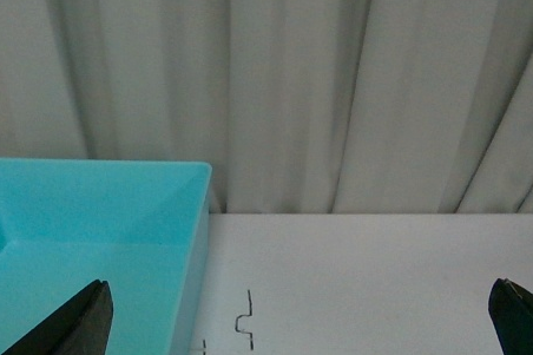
Q: What side-to-side motion aligns the claw with the turquoise bin at (x=99, y=249)? No need to be exact. Spell it out.
A: seventeen centimetres left
Q: What's the distance to the turquoise bin at (x=99, y=249) from the camera position? No need to be exact. Spell it out.
A: fifty-one centimetres
